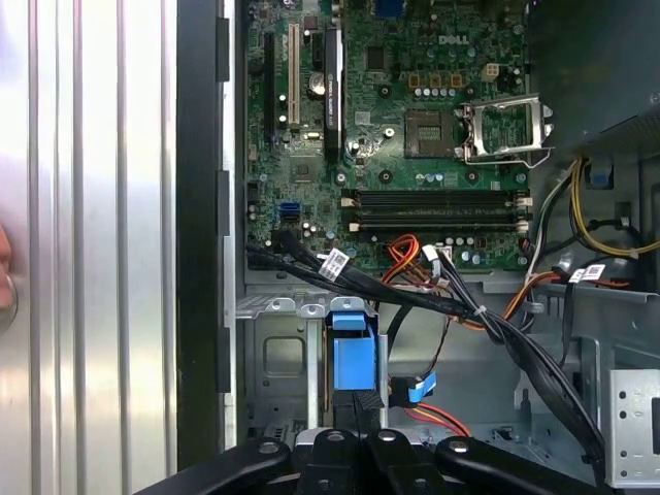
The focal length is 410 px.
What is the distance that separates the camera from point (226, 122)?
0.660 ft

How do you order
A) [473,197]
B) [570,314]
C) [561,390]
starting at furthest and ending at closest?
[473,197] > [570,314] > [561,390]

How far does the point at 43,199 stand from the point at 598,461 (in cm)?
46.2

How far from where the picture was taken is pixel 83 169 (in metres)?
0.367

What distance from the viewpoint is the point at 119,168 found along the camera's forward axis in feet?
1.207

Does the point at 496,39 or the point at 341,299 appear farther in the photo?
the point at 496,39

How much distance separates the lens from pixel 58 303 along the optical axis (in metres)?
0.365

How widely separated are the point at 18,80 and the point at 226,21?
288 mm

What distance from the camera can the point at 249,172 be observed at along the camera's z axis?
351mm

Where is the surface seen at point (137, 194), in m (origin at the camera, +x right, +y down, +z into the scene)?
(-0.172, -0.052, 0.368)

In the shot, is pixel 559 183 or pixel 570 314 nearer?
pixel 570 314

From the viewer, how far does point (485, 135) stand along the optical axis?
13.97 inches

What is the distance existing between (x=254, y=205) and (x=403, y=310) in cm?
15.1

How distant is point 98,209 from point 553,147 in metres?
0.394

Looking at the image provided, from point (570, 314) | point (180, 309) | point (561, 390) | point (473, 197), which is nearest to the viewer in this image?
point (180, 309)

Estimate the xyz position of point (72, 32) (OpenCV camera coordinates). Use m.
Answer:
(-0.232, -0.200, 0.369)

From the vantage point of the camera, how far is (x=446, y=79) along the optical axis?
0.355 m

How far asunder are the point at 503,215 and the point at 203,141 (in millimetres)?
256

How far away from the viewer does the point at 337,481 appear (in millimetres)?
89

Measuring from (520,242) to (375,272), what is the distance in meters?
0.128

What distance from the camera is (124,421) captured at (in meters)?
0.365

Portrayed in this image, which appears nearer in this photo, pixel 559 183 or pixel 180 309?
pixel 180 309

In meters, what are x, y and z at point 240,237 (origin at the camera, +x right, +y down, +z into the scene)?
(-0.067, -0.011, 0.315)
